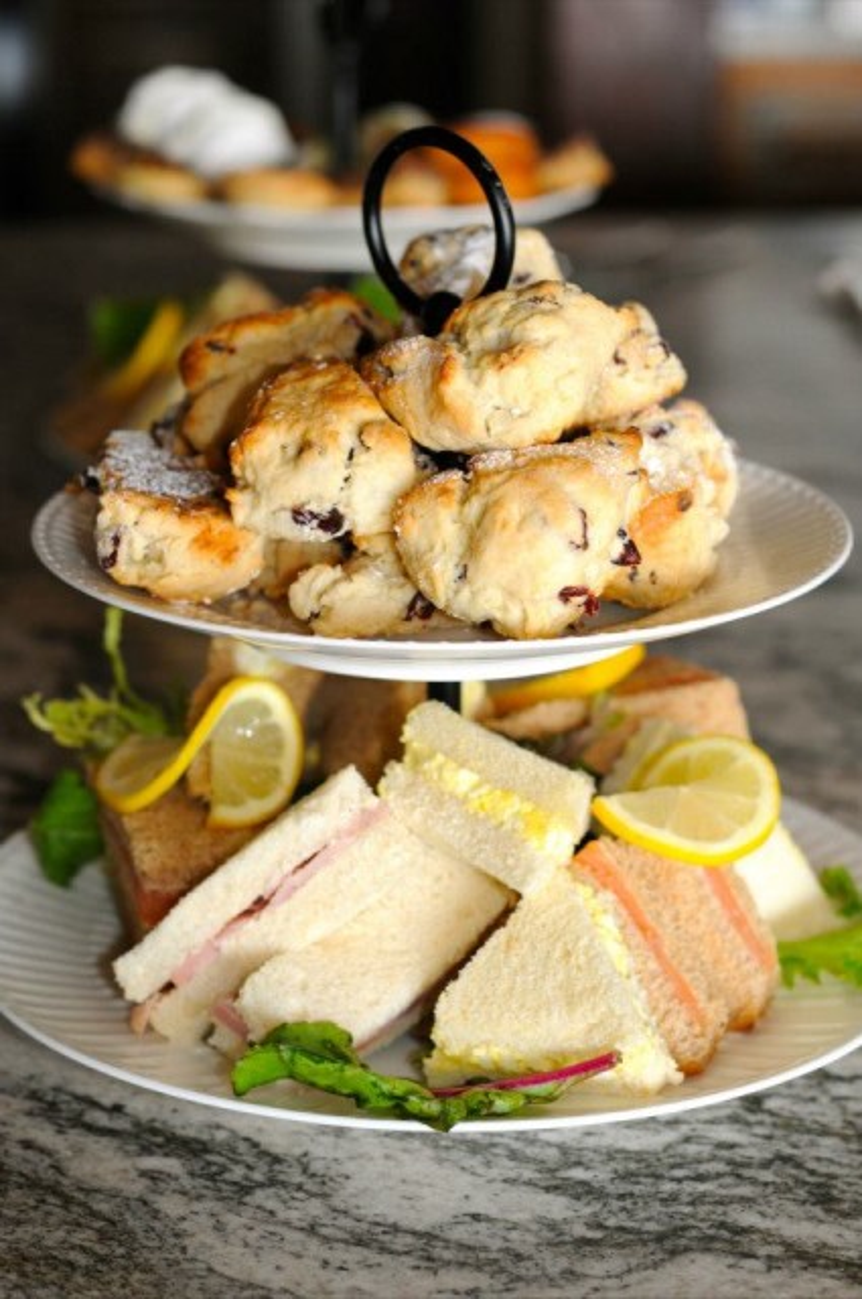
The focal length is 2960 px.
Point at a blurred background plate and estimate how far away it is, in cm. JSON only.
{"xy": [331, 228], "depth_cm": 132.1}
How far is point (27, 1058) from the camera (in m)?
0.784
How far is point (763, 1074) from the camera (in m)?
0.752
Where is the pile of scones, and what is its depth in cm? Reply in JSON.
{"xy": [426, 459], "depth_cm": 75.0}
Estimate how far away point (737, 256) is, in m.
1.806
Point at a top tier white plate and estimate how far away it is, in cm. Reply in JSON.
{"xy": [739, 589], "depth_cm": 74.5}
